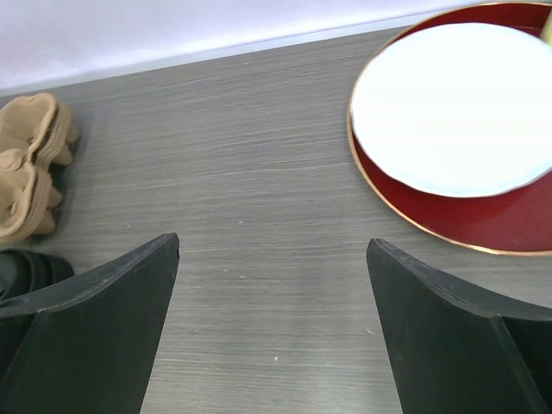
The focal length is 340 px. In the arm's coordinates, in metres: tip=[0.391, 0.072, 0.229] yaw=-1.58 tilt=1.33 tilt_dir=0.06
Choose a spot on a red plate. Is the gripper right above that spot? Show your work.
Red plate: at (511, 223)
Going straight down, the gripper lands at: (329, 313)
Error right in the image ≈ 0.175 m
Error up in the image ≈ 0.074 m
Image right, in the arm's axes = (cos(yaw), sin(yaw)) = (cos(-1.58), sin(-1.58)) = (-0.009, -1.000)
Image up, in the arm's axes = (-sin(yaw), cos(yaw)) = (1.000, -0.009)
Move = error right × image right + error up × image up = 0.175 × (-0.009, -1.000) + 0.074 × (1.000, -0.009) = (0.072, -0.176) m
New position = tip + move = (0.391, 0.072) + (0.072, -0.176) = (0.463, -0.104) m
Distance to move = √(0.072² + (-0.176)²) = 0.190 m
Lined up (within 0.02 m)? 0.190 ≥ 0.02, so no
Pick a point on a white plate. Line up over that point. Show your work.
White plate: at (451, 108)
Going straight down, the gripper lands at: (329, 313)
Error right in the image ≈ 0.147 m
Error up in the image ≈ 0.207 m
Image right, in the arm's axes = (cos(yaw), sin(yaw)) = (cos(-1.58), sin(-1.58)) = (-0.009, -1.000)
Image up, in the arm's axes = (-sin(yaw), cos(yaw)) = (1.000, -0.009)
Move = error right × image right + error up × image up = 0.147 × (-0.009, -1.000) + 0.207 × (1.000, -0.009) = (0.206, -0.149) m
New position = tip + move = (0.391, 0.072) + (0.206, -0.149) = (0.597, -0.077) m
Distance to move = √(0.206² + (-0.149)²) = 0.254 m
Lined up to begin with (within 0.02 m)? 0.254 ≥ 0.02, so no
